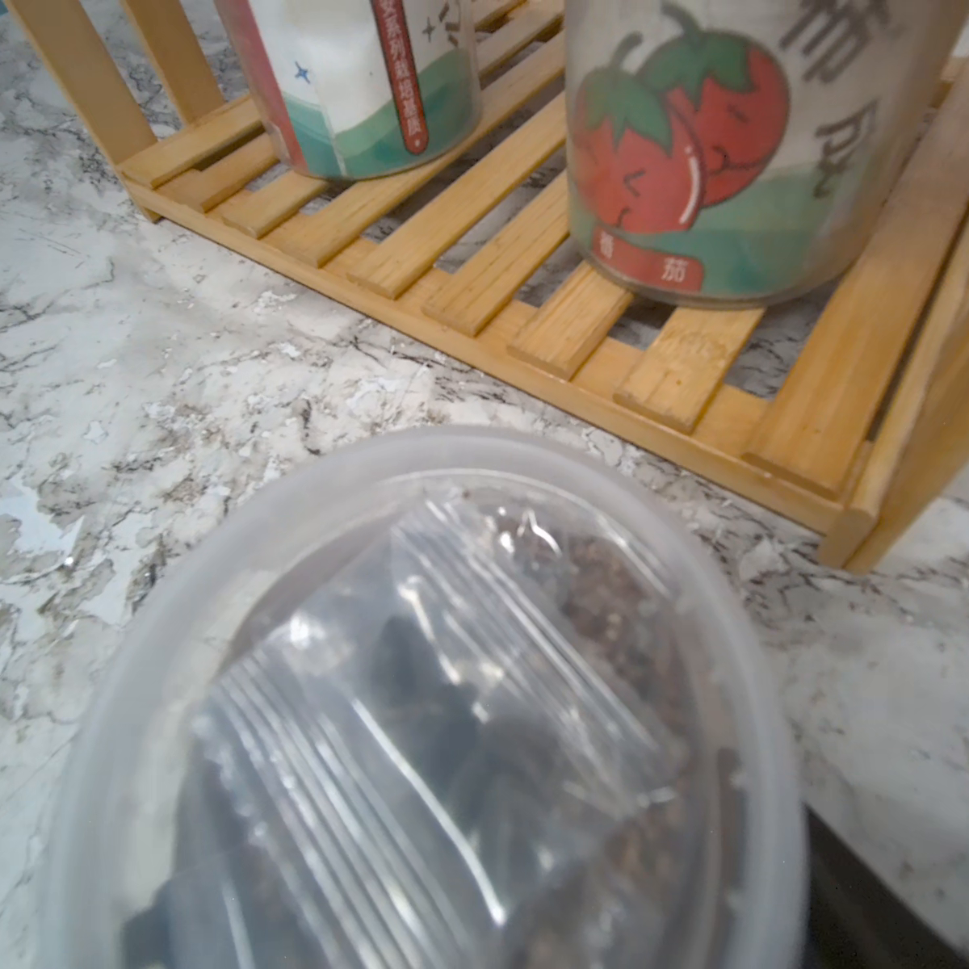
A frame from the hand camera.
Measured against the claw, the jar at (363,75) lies left.
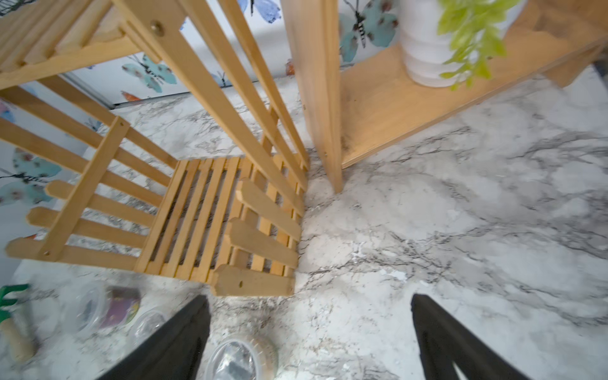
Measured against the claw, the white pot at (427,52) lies right.
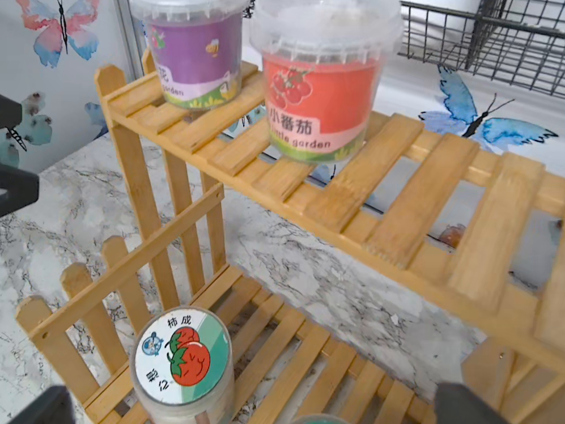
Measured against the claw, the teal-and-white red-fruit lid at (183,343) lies left.
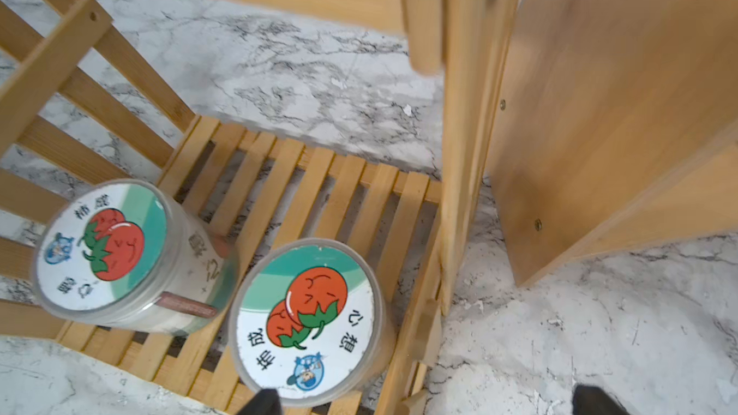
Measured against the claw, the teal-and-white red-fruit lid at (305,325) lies left.
